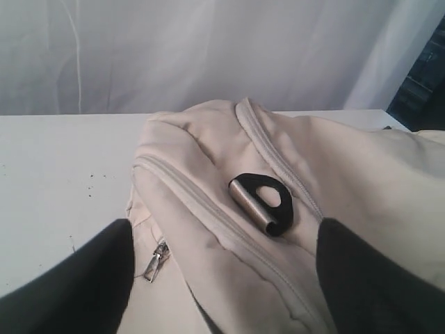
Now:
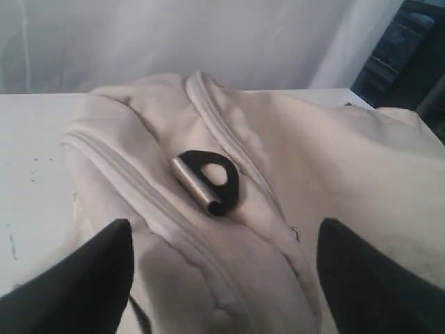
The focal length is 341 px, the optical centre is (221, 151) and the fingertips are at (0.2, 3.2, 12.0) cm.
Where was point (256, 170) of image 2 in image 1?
[306, 192]
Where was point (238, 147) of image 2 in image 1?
[288, 170]
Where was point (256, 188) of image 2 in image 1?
[308, 210]
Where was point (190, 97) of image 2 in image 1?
[241, 122]
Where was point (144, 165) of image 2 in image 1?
[208, 186]
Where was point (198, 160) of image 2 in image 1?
[253, 182]
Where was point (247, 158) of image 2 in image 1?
[297, 182]
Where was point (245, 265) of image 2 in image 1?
[308, 282]
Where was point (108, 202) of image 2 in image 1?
[183, 220]
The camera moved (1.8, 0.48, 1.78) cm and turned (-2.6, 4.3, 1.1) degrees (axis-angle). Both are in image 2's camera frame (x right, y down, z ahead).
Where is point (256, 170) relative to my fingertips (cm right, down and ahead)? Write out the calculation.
Match in image 1: (306, 192)
Lens distortion: small
Without the rotation = (306, 192) rotated by (2.6, -4.3, -1.1) degrees = (280, 174)
Parallax in x = 280 - 256 = 24 px
Pixels from centre = 280 - 221 = 59 px
Depth = (focal length * move right - pixels from centre * move ahead) / parallax = (341 * 1.8 - 59 * 1.78) / 24 = (613.8 - 105.02) / 24 = 508.78 / 24 = 21.2 cm
Right of the camera = (x - centre x) * depth / focal length = (256 - 221) * 21.2 / 341 = 2.2 cm
Down from the camera = (y - centre y) * depth / focal length = (170 - 151) * 21.2 / 341 = 1.2 cm
Offset = (right, down, depth) - fingertips = (2.2, 1.2, 21.2) - (0.2, 3.2, 12.0) = (2.0, -2.0, 9.2) cm
Would closing now pinch that exact spot? no
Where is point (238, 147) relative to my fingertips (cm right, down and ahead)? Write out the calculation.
Match in image 1: (288, 170)
Lens distortion: small
Without the rotation = (288, 170) rotated by (2.6, -4.3, -1.1) degrees = (262, 153)
Parallax in x = 262 - 238 = 24 px
Pixels from centre = 262 - 221 = 41 px
Depth = (focal length * move right - pixels from centre * move ahead) / parallax = (341 * 1.8 - 41 * 1.78) / 24 = (613.8 - 72.98) / 24 = 540.82 / 24 = 22.5 cm
Right of the camera = (x - centre x) * depth / focal length = (238 - 221) * 22.5 / 341 = 1.1 cm
Down from the camera = (y - centre y) * depth / focal length = (147 - 151) * 22.5 / 341 = -0.3 cm
Offset = (right, down, depth) - fingertips = (1.1, -0.3, 22.5) - (0.2, 3.2, 12.0) = (0.9, -3.5, 10.5) cm
Would closing now pinch that exact spot? no
